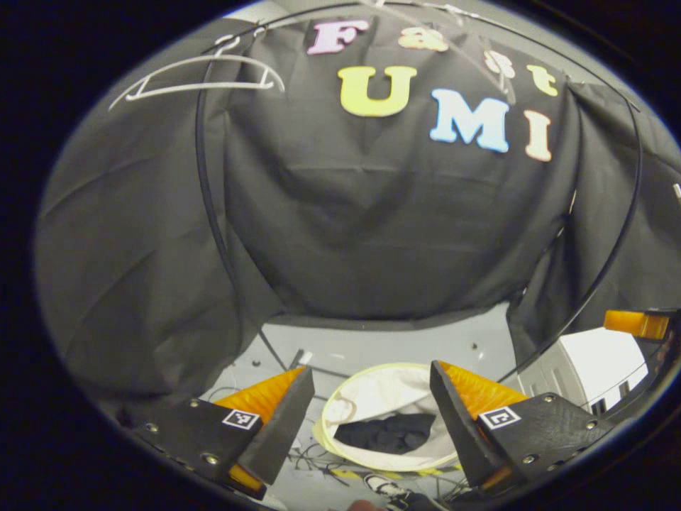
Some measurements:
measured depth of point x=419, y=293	1.114 meters
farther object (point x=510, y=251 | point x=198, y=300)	Point x=510, y=251
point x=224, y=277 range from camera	0.961 meters
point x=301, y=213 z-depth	0.963 meters
